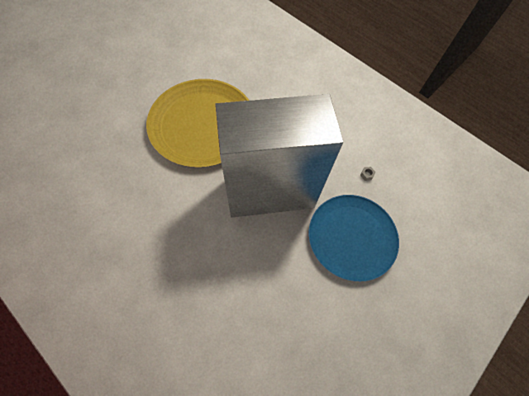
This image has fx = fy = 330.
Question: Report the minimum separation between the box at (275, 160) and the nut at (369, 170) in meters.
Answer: 0.084

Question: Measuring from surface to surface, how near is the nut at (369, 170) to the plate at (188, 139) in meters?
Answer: 0.184

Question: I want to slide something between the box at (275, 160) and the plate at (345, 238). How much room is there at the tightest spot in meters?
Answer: 0.005

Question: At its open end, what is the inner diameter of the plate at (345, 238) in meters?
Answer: 0.127

